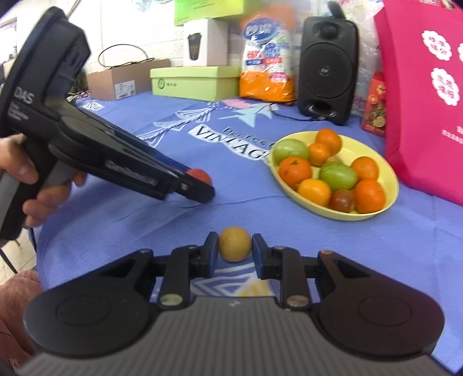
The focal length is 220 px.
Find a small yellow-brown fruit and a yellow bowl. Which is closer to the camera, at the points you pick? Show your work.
Small yellow-brown fruit: pixel (234, 244), depth ≈ 13.2 cm
Yellow bowl: pixel (390, 185), depth ≈ 22.9 cm
Comparison: 13.2 < 22.9
Closer to the camera: small yellow-brown fruit
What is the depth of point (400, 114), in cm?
22.1
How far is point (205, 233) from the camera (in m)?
0.195
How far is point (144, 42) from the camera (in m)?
0.731
